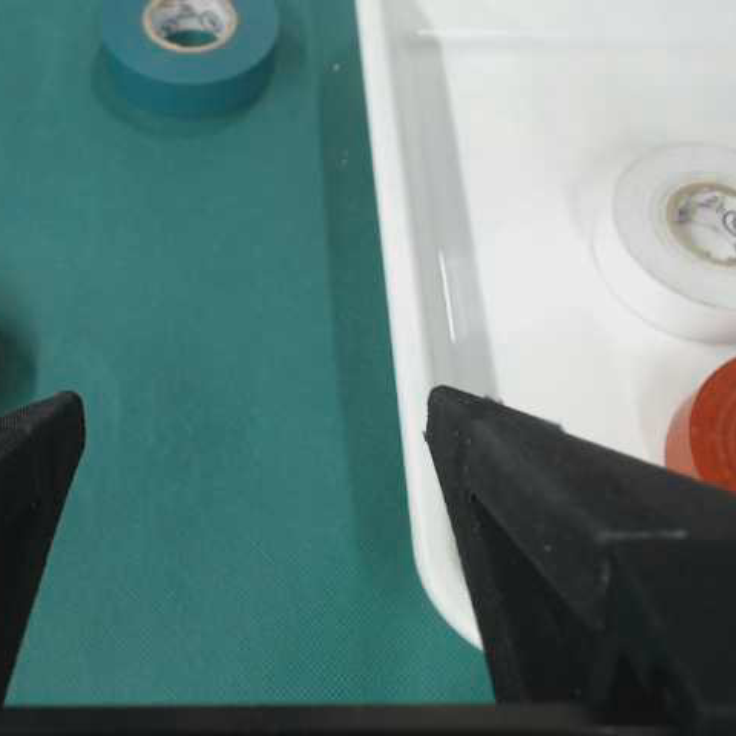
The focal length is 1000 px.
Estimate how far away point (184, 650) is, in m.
0.28
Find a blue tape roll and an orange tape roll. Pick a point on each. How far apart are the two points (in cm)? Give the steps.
Blue tape roll: pixel (187, 57), depth ≈ 37.7 cm
Orange tape roll: pixel (715, 440), depth ≈ 29.7 cm
Gap across the image ≈ 21.6 cm
Depth gap = 37.7 − 29.7 = 8.0 cm
Distance = √(gap across the image² + depth gap²) = √(21.6² + 8.0²) = 23.0 cm
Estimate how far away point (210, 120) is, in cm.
38.4
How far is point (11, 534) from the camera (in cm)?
13.2
